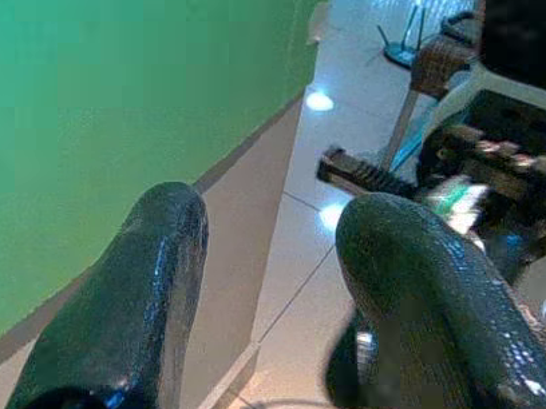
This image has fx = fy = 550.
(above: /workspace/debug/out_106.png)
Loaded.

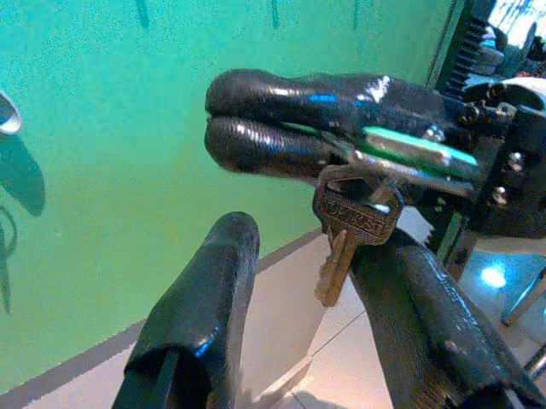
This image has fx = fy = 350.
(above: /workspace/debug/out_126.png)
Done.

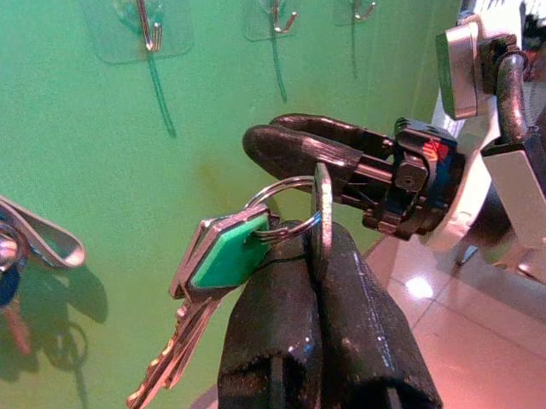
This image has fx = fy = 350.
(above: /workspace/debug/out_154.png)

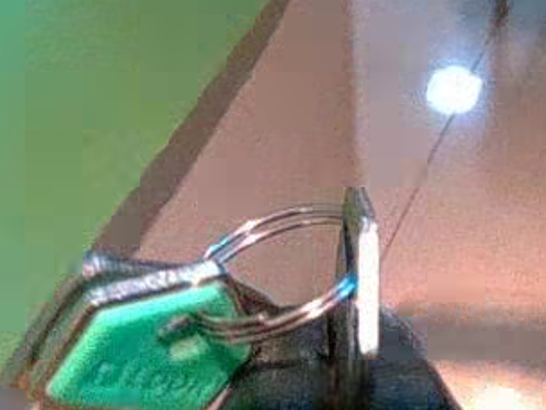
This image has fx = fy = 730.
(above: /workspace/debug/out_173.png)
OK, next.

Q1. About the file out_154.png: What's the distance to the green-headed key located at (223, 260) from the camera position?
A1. 0.080 m or so.

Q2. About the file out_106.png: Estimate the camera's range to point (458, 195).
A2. It's roughly 0.165 m from the lens.

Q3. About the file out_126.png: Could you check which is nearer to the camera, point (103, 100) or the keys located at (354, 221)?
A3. I'd say the keys located at (354, 221).

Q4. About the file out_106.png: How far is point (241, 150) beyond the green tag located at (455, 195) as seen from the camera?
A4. Point (241, 150) is farther by 0.405 m.

